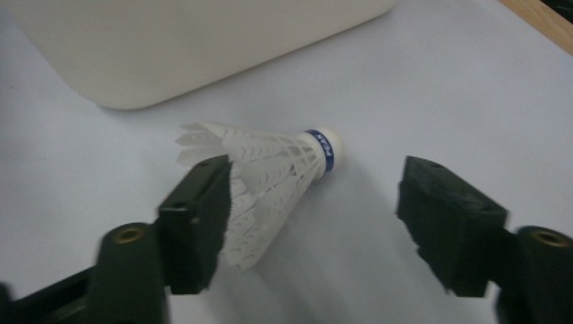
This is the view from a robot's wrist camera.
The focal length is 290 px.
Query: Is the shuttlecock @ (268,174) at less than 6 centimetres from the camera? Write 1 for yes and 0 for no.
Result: 0
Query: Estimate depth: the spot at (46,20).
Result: approximately 10.3 centimetres
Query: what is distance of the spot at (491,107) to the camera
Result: approximately 21.3 centimetres
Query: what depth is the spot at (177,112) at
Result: approximately 17.0 centimetres
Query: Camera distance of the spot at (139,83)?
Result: approximately 14.3 centimetres
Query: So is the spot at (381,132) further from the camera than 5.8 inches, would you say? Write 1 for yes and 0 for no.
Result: 1
